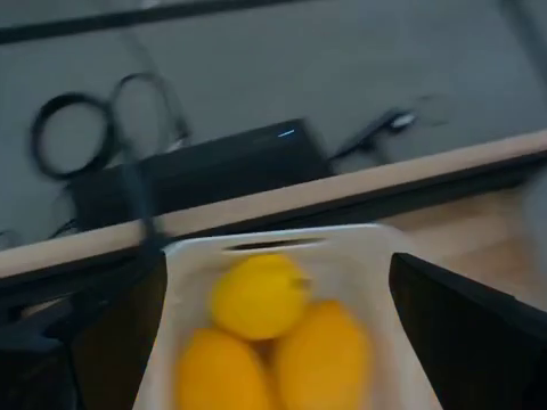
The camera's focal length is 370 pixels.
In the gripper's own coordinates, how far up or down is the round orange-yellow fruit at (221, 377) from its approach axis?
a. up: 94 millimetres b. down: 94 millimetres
b
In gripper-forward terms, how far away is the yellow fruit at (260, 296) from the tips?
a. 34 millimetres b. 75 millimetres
b
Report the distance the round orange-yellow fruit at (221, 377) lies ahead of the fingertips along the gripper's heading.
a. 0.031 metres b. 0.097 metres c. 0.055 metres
c
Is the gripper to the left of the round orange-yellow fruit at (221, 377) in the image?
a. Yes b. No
b
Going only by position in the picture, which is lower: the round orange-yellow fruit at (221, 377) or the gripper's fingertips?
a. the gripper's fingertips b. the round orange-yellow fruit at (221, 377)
b
